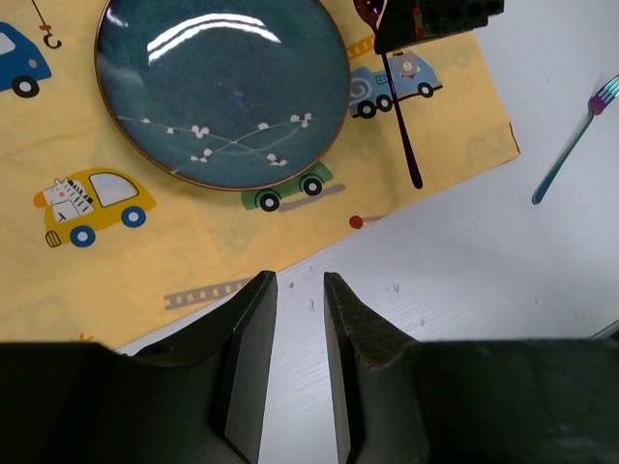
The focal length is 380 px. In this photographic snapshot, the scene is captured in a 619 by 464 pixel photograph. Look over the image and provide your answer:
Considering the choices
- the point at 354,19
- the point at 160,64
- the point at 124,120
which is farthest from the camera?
the point at 354,19

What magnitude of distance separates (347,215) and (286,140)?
0.301 ft

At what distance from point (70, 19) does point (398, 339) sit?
376 mm

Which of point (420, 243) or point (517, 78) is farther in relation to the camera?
point (517, 78)

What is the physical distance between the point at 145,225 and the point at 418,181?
26.3cm

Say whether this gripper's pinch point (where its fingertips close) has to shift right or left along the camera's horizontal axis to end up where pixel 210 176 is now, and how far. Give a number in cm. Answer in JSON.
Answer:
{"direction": "left", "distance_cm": 7.9}

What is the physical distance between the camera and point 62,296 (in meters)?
0.298

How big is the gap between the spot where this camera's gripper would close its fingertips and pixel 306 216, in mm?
212

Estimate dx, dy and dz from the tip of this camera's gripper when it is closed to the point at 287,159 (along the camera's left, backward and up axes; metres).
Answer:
(0.016, -0.186, 0.085)

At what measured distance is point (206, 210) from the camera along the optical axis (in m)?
0.332

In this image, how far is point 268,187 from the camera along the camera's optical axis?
0.322 m

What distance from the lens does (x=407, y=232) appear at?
389 mm

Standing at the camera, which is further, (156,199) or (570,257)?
(570,257)

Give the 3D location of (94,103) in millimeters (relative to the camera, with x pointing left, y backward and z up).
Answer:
(181, -311, 111)

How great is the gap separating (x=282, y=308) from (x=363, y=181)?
147 mm

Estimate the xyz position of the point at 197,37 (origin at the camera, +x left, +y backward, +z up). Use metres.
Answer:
(0.101, -0.331, 0.177)

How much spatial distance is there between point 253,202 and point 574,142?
403 mm

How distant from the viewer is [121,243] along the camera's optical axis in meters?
0.312

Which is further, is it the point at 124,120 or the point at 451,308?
the point at 451,308

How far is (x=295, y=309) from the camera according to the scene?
1.154ft

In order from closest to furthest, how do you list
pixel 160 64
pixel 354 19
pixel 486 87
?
pixel 160 64
pixel 354 19
pixel 486 87

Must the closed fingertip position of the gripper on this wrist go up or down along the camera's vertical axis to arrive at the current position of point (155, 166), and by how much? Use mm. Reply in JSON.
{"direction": "up", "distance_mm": 77}

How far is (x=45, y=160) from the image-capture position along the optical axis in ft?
0.983

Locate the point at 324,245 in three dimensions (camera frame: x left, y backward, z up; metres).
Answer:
(-0.012, -0.362, -0.007)

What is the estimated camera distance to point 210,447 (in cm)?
6.9

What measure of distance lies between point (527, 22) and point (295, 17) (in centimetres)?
29.8

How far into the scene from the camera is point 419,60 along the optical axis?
1.322 ft
